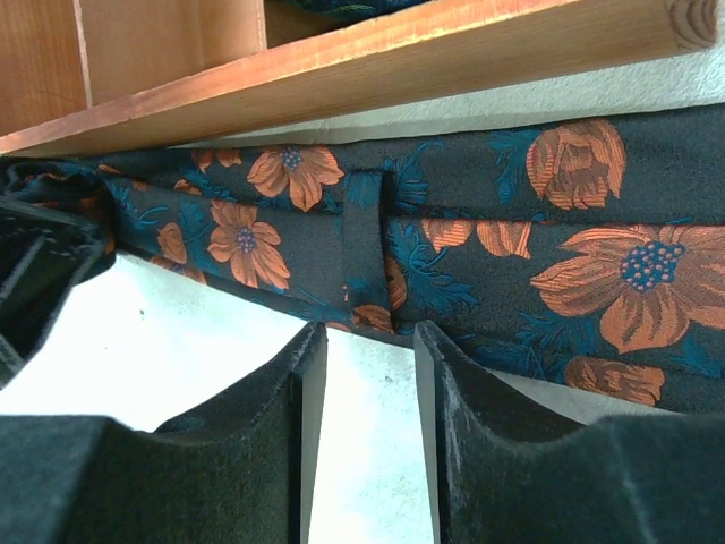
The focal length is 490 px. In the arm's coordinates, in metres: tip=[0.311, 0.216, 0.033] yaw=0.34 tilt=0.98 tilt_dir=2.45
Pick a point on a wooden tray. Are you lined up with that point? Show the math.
Wooden tray: at (124, 74)
Going straight down, the gripper lands at: (373, 329)
Error right in the image: about -0.084 m
Error up in the image: about 0.084 m
Image right, in the arm's axes = (cos(yaw), sin(yaw)) = (cos(0.34), sin(0.34)) = (0.943, 0.333)
Image up, in the arm's axes = (-sin(yaw), cos(yaw)) = (-0.333, 0.943)
Move = error right * image right + error up * image up = -0.084 * (0.943, 0.333) + 0.084 * (-0.333, 0.943) = (-0.107, 0.051) m
Target = tip + move = (0.311, 0.216) + (-0.107, 0.051) = (0.204, 0.267) m
Length of the move = sqrt((-0.107)^2 + 0.051^2) = 0.119 m
Lined up (within 0.02 m)? 0.119 >= 0.02, so no
